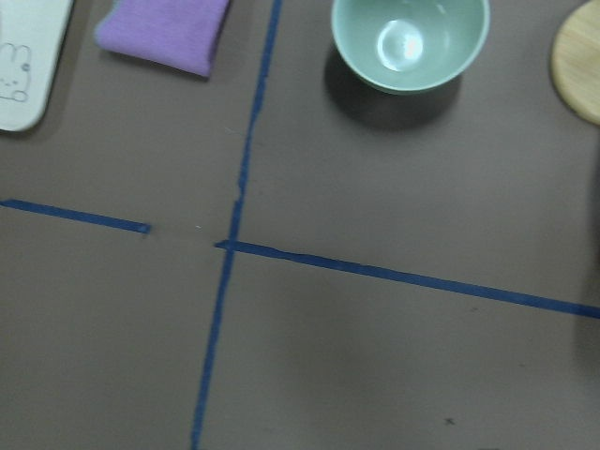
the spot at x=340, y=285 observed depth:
0.423 m
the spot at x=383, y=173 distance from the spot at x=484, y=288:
0.145 m
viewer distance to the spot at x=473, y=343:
0.409 m
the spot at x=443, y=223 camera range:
0.419 m
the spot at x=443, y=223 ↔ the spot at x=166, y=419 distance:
0.333 m
